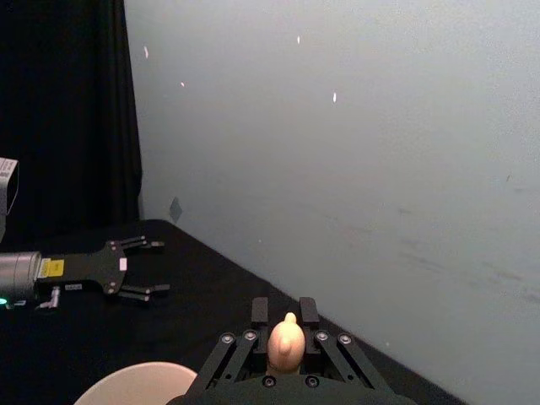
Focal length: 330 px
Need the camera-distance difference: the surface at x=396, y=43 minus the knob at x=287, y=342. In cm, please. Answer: 27.7 centimetres.
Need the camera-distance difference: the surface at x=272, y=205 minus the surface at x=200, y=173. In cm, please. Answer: -16.2 centimetres.
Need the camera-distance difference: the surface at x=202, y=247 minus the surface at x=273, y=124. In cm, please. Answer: 21.1 centimetres.
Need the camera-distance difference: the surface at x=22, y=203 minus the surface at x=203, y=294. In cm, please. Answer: 28.8 centimetres.
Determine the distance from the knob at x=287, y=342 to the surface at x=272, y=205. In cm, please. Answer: 49.2 centimetres.
